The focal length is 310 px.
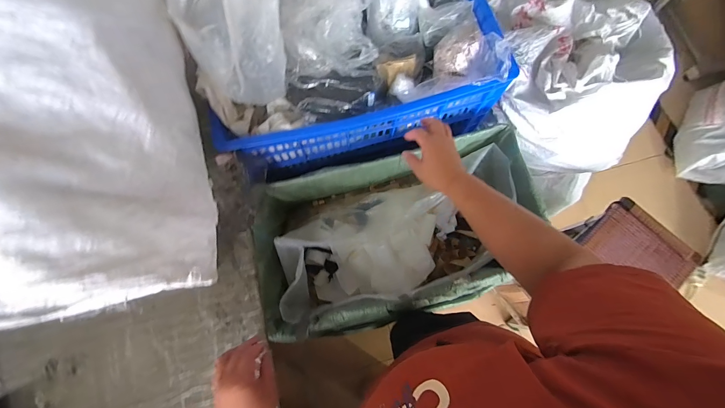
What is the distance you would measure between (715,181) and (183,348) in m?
2.090

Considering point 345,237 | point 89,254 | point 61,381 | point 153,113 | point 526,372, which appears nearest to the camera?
point 526,372

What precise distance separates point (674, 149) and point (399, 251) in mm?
1549

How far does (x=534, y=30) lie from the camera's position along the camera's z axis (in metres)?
0.758

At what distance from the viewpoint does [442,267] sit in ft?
2.732

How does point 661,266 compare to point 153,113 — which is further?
point 661,266

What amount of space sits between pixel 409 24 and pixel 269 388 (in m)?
0.768

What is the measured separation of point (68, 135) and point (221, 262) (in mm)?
304

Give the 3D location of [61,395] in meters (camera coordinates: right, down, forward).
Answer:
(-0.519, 0.330, 0.542)

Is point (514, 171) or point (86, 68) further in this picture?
point (514, 171)

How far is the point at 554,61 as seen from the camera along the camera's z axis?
74.8cm

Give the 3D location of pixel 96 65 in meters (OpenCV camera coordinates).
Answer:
(-0.329, -0.171, 0.389)

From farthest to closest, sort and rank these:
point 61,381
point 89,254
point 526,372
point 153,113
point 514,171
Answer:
point 514,171 > point 61,381 > point 153,113 > point 89,254 > point 526,372

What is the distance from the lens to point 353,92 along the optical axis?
2.194 feet

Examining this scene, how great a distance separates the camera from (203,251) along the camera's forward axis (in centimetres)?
50.4

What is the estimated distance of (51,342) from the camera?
1.825 ft

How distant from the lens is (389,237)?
831mm

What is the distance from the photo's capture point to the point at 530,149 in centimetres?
90.9

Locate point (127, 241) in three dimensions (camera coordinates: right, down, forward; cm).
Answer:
(-28.5, 4.6, 38.1)

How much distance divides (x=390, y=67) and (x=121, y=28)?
500 millimetres

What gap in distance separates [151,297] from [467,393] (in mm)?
590

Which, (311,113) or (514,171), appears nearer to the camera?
(311,113)

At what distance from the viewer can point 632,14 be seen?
781 millimetres
